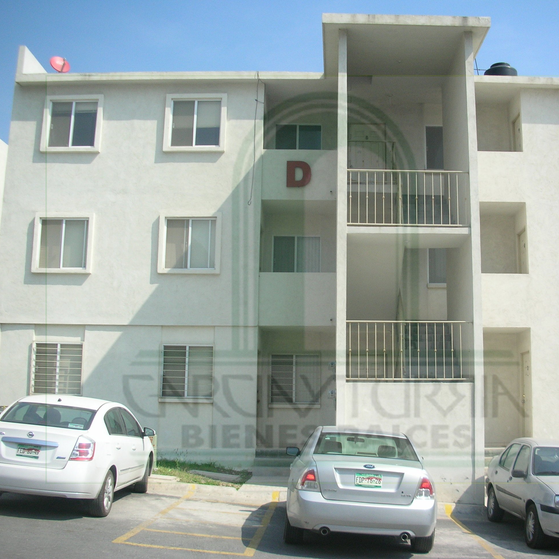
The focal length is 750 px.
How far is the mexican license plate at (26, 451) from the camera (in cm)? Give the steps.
Opposite edges: (16, 449), (39, 452)
Real size ≈ 28.5 cm
Size in pixels = √((39 - 16)² + (452 - 449)²) = 23 px
Depth = focal length × real size / size in pixels = 750 × 28.5 / 23 = 929.3 cm
